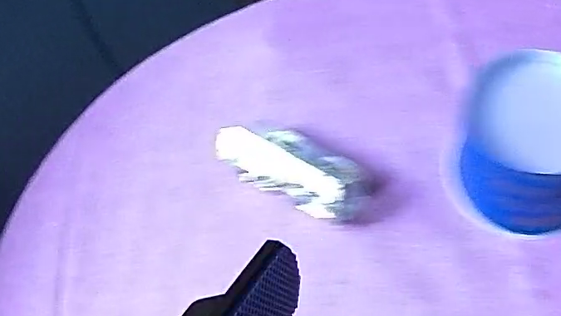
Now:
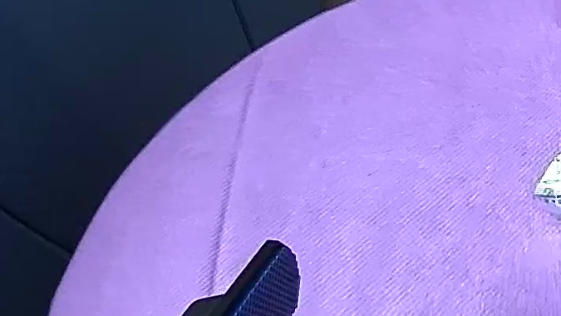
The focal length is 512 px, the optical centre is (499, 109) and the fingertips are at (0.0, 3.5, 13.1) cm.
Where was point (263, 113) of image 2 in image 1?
[90, 149]
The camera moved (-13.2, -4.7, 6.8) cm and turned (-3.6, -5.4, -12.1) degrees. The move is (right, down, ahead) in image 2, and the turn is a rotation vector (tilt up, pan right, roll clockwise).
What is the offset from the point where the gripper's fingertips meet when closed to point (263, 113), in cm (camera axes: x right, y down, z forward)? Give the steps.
Match in image 1: (90, 149)
Lens distortion: too large to triangulate
Depth ≈ 20.4 cm
Right of the camera ≈ -10.1 cm
Down from the camera ≈ 0.2 cm
Offset = (right, down, depth) − fingertips = (-10.1, 0.2, 20.4) − (0.0, 3.5, 13.1) = (-10.1, -3.3, 7.3) cm
Would the fingertips close on that exact spot? no
